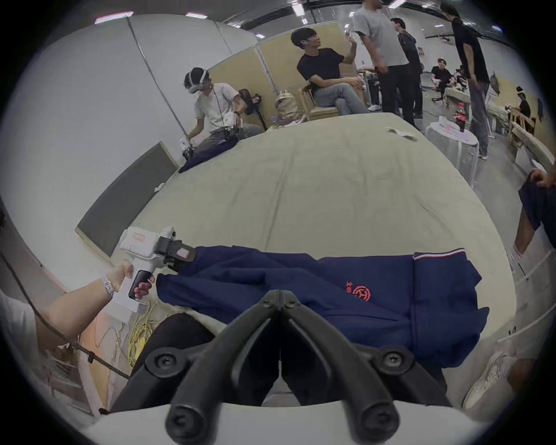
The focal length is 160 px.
camera-to-point column 408, row 287 distance: 7 inches.
point column 204, row 171 depth: 38 inches.
estimated 3D distance, point column 265, row 126 to point column 408, row 287: 87 inches.
nearer of point column 238, row 141 and point column 200, row 236: Point column 200, row 236.
dist point column 204, row 171 to point column 200, row 236: 25 inches.
